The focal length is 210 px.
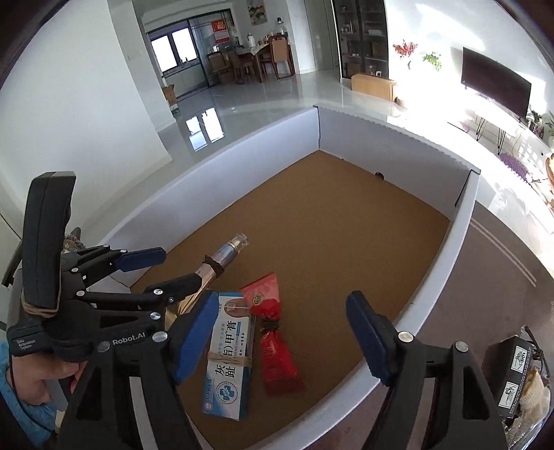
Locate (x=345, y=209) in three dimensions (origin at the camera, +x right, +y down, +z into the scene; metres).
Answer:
(0.096, -0.041, 0.304)

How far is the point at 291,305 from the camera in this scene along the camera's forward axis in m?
0.235

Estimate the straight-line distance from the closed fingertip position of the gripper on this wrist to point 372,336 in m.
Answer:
0.063

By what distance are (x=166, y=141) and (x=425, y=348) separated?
281.1 centimetres

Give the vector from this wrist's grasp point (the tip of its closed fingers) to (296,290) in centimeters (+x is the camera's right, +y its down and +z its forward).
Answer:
(1.8, 2.5, 11.6)

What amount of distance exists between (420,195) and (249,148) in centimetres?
27.8

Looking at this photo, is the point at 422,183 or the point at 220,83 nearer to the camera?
the point at 422,183

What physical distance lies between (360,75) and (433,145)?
2.578m

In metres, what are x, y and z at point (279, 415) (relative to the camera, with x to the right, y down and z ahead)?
(-0.002, 0.180, 0.161)

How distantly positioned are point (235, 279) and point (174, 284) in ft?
0.422

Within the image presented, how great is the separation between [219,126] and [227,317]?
2329mm

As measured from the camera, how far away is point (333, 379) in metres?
0.178

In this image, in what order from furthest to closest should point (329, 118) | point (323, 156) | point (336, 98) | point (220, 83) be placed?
point (220, 83) → point (336, 98) → point (323, 156) → point (329, 118)

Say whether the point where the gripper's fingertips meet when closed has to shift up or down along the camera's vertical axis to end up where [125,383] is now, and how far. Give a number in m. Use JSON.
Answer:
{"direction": "down", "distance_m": 0.026}

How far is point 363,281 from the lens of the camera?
23.6 cm

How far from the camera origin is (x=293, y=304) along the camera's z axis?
23.6 cm

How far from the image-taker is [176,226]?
285mm

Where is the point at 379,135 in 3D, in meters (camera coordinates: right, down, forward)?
(0.152, -0.158, 0.276)

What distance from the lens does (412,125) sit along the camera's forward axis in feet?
4.803

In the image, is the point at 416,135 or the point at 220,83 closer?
the point at 416,135

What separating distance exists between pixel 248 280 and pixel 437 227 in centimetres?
28.3

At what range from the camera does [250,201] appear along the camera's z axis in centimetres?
34.4

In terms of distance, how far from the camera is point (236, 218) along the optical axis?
327mm

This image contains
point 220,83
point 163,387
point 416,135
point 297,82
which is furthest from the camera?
point 220,83

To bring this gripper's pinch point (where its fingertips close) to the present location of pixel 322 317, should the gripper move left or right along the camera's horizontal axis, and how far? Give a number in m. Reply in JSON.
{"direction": "right", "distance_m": 0.044}

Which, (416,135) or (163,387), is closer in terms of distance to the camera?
(163,387)

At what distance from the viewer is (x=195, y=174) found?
0.263 meters
